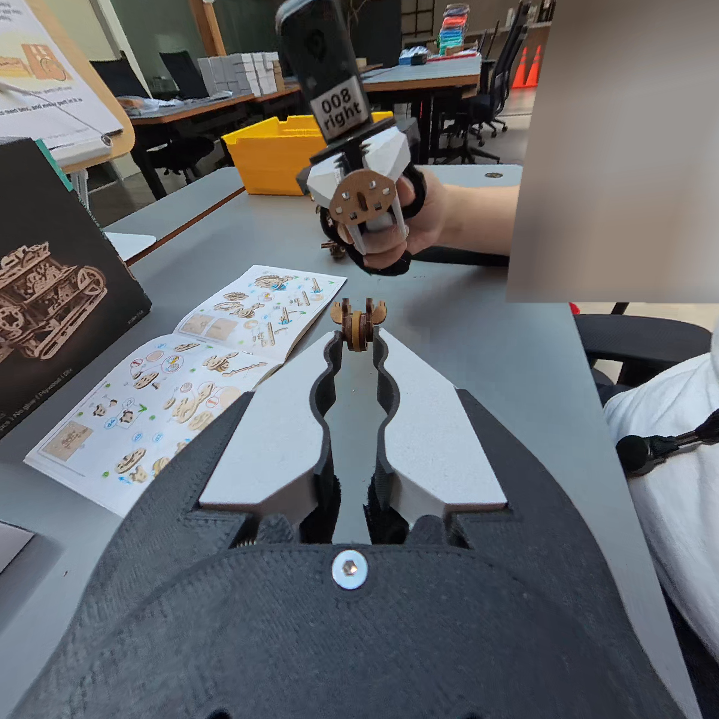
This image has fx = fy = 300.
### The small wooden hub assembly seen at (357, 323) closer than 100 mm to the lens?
nope

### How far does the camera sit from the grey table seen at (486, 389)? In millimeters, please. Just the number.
248

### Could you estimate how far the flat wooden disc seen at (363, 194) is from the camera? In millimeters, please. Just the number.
140

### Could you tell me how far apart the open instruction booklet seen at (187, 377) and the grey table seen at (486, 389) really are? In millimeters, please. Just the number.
256

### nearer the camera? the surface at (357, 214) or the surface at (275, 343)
surface at (357, 214)

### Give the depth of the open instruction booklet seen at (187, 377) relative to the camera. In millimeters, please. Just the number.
264

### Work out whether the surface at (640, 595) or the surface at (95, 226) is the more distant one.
surface at (95, 226)

